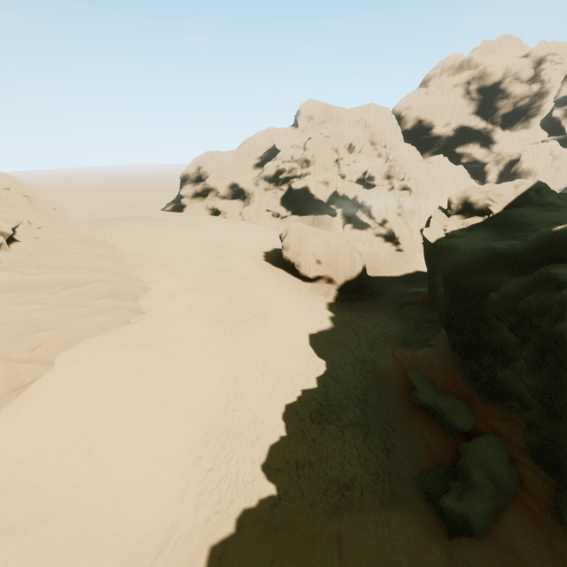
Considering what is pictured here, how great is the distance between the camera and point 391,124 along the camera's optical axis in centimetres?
7731

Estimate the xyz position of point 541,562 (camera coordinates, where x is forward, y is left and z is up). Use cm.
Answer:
(734, -669, -722)

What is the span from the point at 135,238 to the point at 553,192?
35.1m

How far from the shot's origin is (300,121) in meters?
73.2

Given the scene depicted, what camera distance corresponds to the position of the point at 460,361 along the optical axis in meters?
15.1

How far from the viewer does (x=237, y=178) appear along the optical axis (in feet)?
232

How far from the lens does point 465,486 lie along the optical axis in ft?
32.3

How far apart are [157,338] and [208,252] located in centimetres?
1487

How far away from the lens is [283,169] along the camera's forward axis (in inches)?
2557

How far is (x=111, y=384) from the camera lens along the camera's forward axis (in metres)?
11.5

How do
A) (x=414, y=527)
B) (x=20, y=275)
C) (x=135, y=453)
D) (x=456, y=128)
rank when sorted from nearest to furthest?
(x=414, y=527) → (x=135, y=453) → (x=20, y=275) → (x=456, y=128)

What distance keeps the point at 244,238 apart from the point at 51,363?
91.9 feet

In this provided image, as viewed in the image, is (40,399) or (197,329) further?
(197,329)

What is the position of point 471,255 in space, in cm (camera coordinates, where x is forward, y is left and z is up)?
(1463, -972, 144)

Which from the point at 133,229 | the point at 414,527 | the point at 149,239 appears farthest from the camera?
the point at 133,229

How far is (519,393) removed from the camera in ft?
34.1

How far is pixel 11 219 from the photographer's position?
13094 mm

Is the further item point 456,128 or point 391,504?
point 456,128

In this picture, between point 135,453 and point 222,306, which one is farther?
point 222,306

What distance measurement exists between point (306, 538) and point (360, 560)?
167cm

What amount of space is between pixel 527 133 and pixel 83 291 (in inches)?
3907

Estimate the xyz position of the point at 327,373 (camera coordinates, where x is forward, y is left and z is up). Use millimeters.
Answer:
(17312, -2678, -5491)

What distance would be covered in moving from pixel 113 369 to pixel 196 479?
18.2ft
